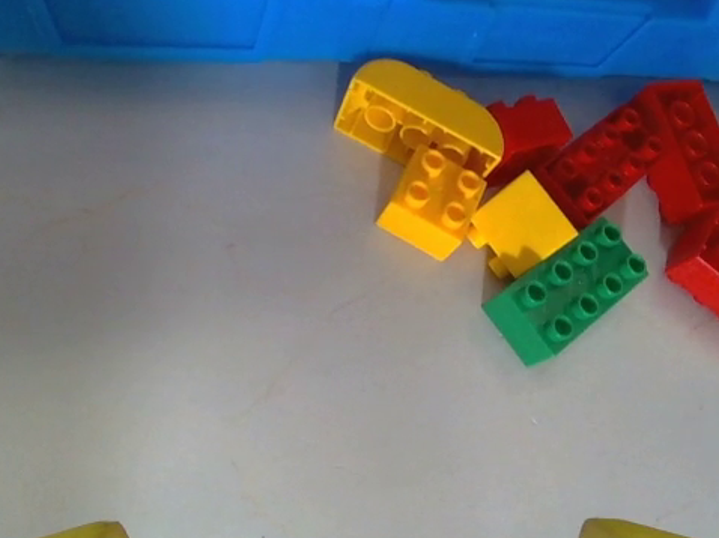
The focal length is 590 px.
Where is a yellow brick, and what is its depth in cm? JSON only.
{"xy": [438, 193], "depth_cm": 22.7}
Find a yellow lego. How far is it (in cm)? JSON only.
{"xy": [397, 110], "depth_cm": 22.8}
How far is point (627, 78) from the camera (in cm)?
29.6
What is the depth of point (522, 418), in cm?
23.1
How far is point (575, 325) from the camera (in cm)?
22.6
